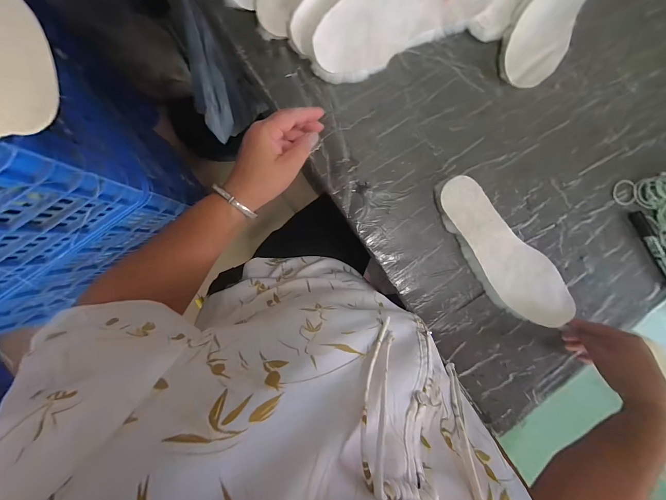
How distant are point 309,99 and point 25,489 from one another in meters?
0.463

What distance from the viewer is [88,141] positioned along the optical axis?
1.684 ft

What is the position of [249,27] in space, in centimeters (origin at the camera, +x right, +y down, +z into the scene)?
(-12.1, -32.2, 42.5)

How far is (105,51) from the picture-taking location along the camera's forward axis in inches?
29.38

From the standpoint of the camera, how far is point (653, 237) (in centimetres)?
48.8

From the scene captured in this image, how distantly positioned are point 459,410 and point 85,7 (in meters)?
1.033

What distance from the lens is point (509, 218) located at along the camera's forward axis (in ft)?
1.564

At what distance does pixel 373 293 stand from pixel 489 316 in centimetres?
21.7

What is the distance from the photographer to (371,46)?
436mm

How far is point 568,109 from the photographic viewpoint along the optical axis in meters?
0.495

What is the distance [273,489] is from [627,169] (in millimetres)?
672

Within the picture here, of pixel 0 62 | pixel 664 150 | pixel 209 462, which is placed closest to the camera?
pixel 209 462

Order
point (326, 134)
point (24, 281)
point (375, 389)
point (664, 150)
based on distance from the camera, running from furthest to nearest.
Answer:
point (24, 281) → point (664, 150) → point (326, 134) → point (375, 389)

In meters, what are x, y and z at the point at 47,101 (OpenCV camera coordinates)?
(-0.284, -0.147, 0.292)

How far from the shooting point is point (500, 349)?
1.530 ft

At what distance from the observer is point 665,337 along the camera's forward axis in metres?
0.910

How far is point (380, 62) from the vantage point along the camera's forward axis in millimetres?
444

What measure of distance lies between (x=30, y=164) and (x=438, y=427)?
0.526m

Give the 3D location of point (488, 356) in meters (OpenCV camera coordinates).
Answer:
(0.246, 0.169, 0.466)

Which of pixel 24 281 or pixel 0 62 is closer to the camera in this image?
pixel 0 62

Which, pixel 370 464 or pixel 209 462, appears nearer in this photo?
pixel 209 462

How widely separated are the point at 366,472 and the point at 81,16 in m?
1.007

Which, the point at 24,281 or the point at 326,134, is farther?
the point at 24,281
